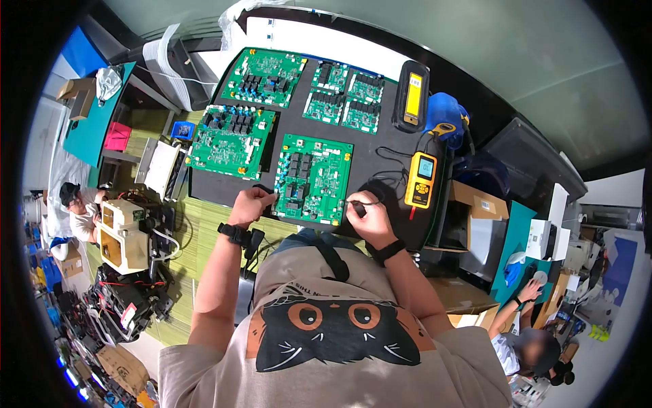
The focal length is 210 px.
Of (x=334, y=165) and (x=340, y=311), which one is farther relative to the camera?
(x=334, y=165)

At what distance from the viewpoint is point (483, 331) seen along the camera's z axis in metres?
0.24

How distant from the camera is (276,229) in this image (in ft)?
4.35

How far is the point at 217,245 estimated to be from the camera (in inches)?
13.61

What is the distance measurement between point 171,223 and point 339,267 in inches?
56.30

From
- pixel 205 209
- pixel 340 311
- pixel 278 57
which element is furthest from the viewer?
pixel 205 209

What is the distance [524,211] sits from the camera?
0.75m

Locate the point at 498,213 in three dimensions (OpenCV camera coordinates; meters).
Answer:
(0.686, 0.028, 0.716)

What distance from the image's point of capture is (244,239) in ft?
1.31

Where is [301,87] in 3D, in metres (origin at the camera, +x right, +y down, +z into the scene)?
(-0.106, -0.317, 0.485)

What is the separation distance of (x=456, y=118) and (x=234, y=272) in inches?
24.87

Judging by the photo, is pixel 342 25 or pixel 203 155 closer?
pixel 203 155

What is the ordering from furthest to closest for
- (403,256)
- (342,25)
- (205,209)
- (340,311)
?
(205,209)
(342,25)
(403,256)
(340,311)

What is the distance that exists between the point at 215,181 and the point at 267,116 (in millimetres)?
210

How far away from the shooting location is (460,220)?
36.96 inches

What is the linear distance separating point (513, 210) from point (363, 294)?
907 millimetres

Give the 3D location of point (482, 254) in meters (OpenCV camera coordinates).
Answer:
(0.827, 0.278, 0.985)

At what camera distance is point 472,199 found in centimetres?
64.6

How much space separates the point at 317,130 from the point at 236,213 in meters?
0.28

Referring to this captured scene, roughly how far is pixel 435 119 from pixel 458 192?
290 mm

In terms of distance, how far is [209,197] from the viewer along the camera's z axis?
1.503 ft

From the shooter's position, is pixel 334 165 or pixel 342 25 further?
pixel 342 25

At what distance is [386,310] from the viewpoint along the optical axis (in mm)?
228
